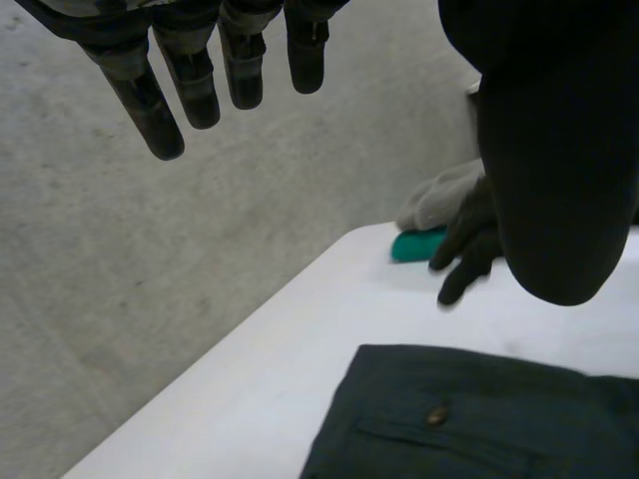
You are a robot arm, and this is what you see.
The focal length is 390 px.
The point at <371, 17> sits deeper in the scene than the point at <269, 204>, by 337 mm.
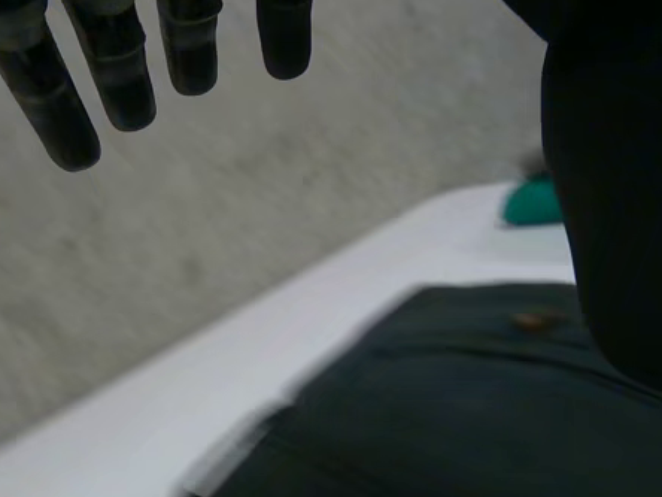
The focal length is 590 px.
The point at <112, 151> sits deeper in the scene than the point at <181, 491>, by 278 mm.
